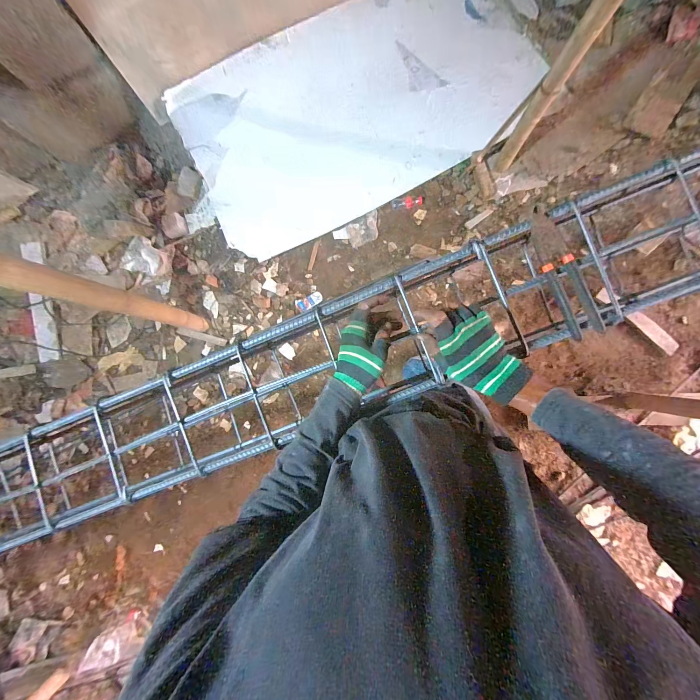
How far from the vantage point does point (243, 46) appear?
4.793ft

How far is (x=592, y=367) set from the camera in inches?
52.66

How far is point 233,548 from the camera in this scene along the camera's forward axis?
316mm

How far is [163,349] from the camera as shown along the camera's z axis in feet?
5.251

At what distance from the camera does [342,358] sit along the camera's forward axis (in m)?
0.458

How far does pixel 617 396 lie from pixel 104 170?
9.284 ft

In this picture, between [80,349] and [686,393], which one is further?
[80,349]

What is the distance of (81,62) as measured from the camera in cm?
137.8

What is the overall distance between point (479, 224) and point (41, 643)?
10.128ft

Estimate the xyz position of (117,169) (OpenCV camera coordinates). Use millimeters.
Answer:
(-1309, -1015, 1686)

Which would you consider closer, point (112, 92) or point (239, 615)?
point (239, 615)

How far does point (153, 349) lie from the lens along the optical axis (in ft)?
5.252

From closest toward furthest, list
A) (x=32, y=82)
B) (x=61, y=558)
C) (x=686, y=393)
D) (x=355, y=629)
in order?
(x=355, y=629)
(x=686, y=393)
(x=32, y=82)
(x=61, y=558)

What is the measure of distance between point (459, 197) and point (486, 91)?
60.6 centimetres

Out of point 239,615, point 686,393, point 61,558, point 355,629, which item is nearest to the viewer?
point 239,615

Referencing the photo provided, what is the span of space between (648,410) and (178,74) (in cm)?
261.0

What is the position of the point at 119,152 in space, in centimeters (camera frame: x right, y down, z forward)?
(-126.0, -108.1, 164.2)

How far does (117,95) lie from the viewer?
4.963ft

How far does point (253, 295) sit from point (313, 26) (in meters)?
1.295

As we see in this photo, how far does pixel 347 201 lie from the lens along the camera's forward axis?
2.230 metres

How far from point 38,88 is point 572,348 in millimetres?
2747

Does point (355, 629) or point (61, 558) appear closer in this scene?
point (355, 629)

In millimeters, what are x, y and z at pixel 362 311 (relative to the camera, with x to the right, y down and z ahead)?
(19, -59, 462)
